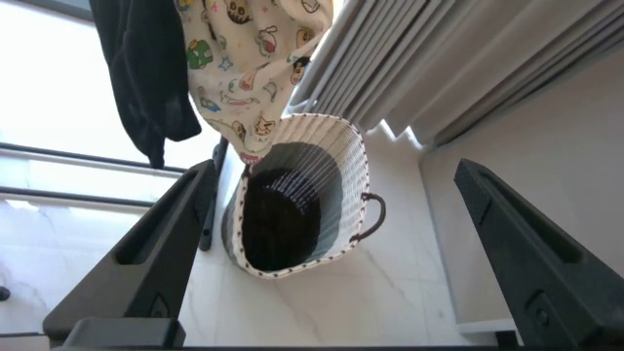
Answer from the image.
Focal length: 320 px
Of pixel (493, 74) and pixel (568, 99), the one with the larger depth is pixel (493, 74).
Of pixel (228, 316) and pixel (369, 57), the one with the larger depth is pixel (369, 57).
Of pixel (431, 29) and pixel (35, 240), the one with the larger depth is pixel (431, 29).
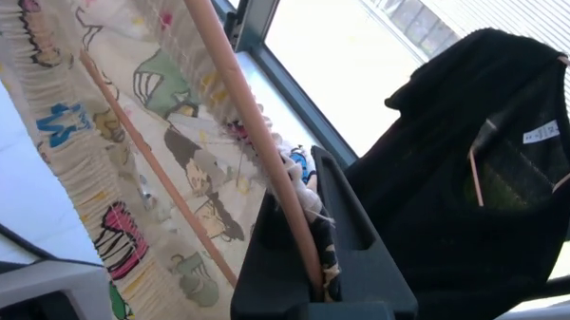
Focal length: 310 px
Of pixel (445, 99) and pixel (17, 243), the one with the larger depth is pixel (17, 243).
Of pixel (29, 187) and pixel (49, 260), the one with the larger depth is pixel (29, 187).
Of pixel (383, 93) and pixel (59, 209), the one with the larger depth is pixel (383, 93).
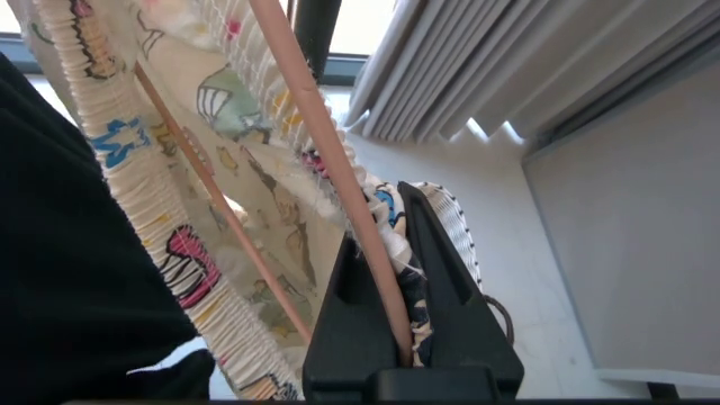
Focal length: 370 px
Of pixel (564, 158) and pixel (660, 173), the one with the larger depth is pixel (564, 158).
